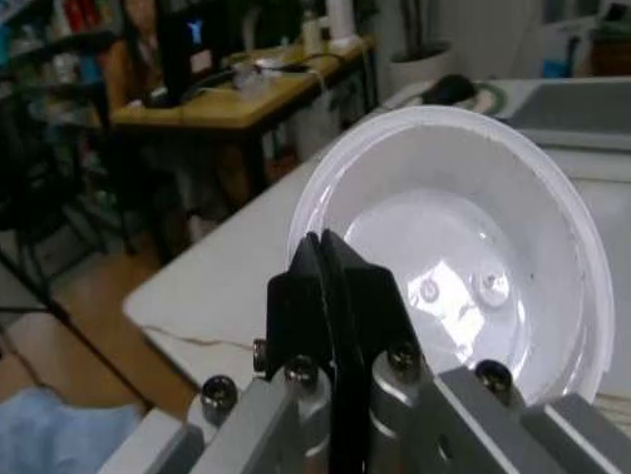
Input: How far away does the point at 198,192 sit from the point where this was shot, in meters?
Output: 1.985 m
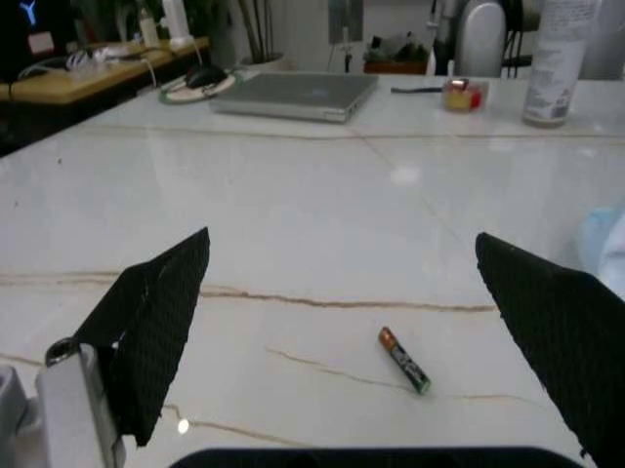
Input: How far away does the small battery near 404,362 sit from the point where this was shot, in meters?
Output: 0.214 m
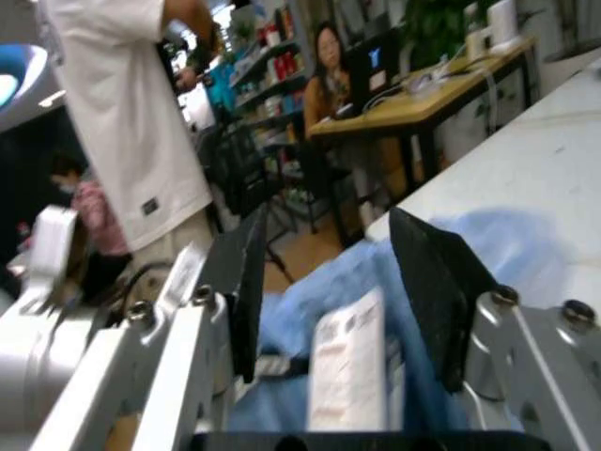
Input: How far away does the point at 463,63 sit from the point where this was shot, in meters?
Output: 1.498 m
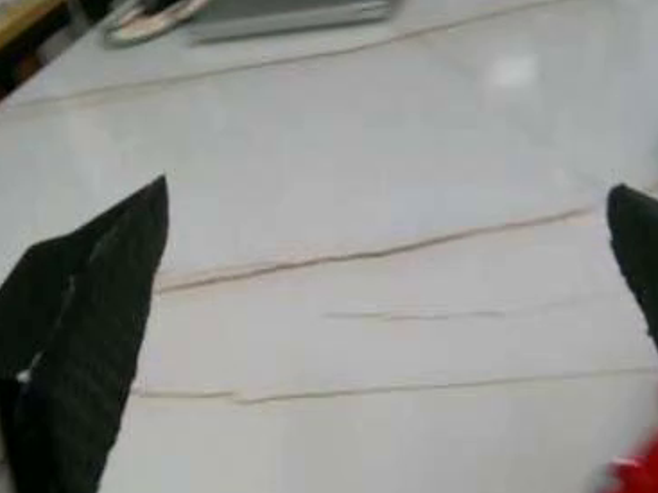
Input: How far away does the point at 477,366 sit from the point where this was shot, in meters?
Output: 0.320 m
